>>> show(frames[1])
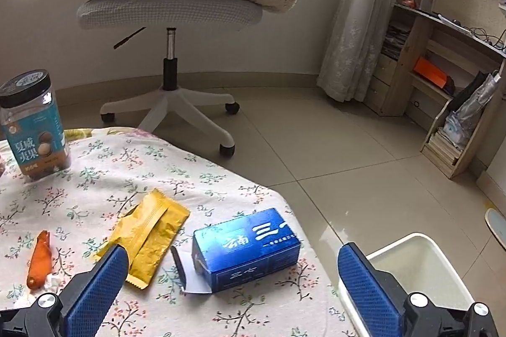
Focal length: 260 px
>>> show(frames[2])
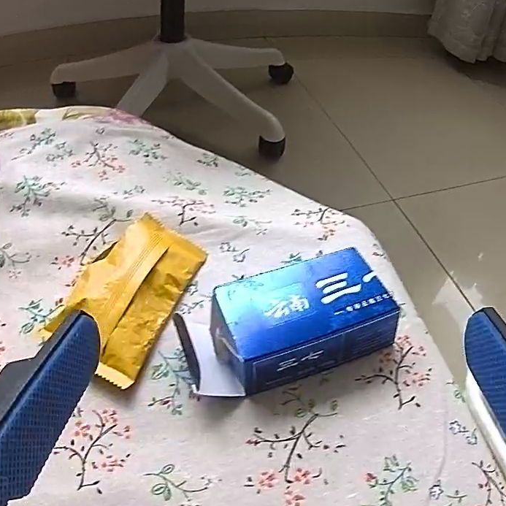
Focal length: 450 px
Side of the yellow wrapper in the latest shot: left.
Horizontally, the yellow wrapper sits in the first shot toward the left.
